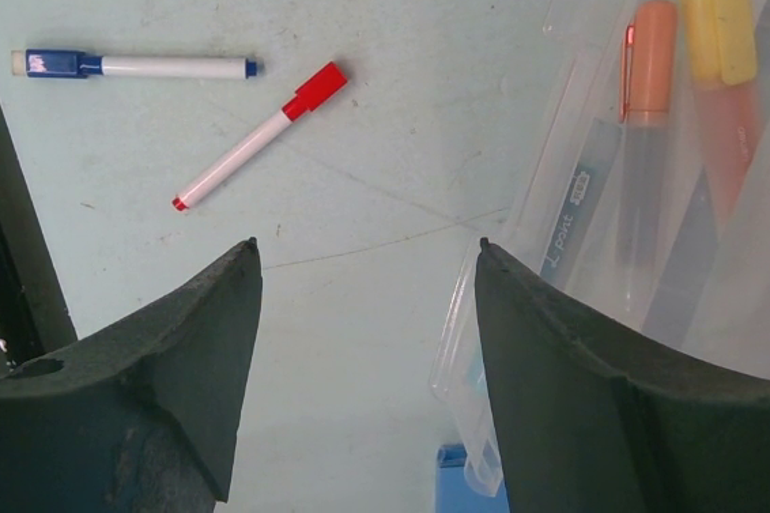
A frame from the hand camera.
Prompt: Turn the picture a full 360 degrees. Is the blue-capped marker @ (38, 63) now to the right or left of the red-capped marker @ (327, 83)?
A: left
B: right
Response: A

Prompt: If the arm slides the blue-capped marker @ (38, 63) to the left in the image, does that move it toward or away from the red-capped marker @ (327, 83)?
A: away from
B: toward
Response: A

